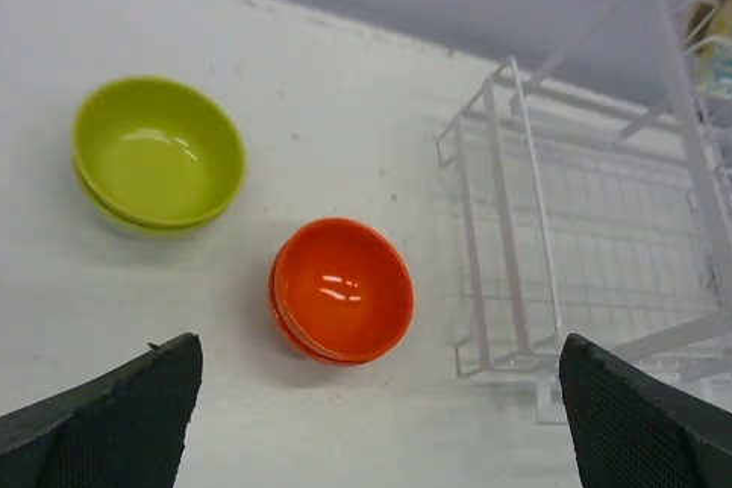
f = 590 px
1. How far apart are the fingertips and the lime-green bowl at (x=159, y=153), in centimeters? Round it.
37 cm
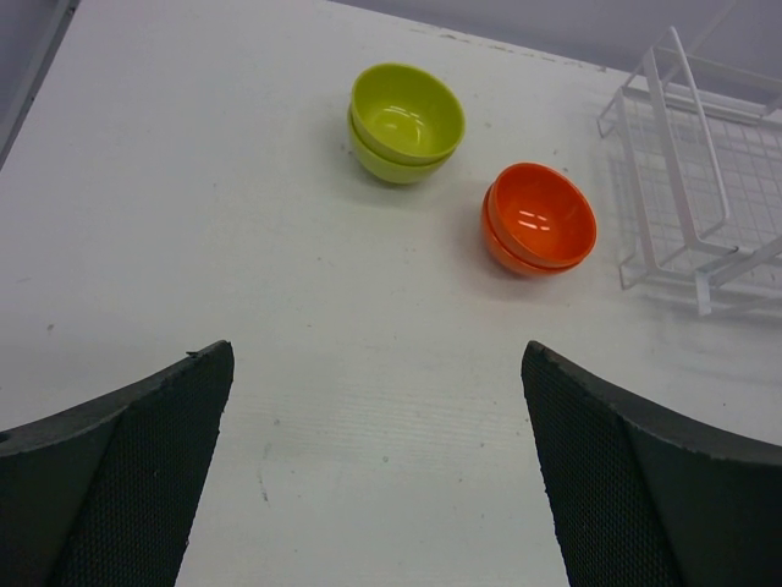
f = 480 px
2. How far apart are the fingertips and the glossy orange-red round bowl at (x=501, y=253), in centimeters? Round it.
32 cm
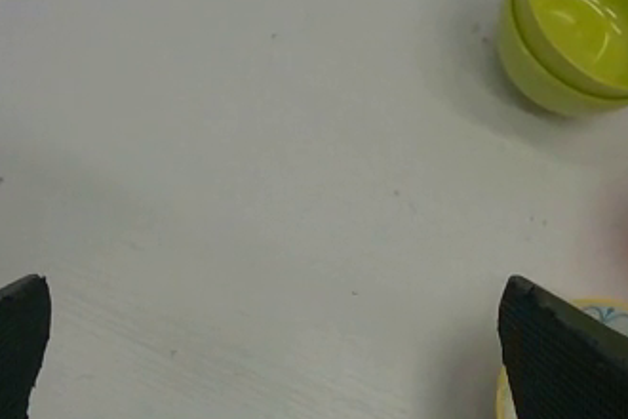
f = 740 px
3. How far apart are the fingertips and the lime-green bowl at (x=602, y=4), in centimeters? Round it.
41 cm
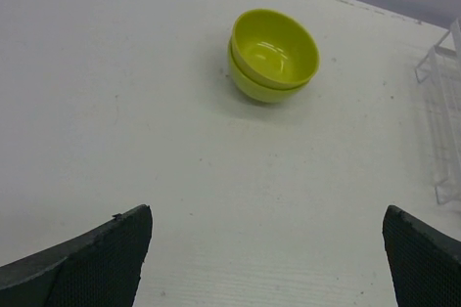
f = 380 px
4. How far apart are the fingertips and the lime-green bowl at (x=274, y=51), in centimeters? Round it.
41 cm
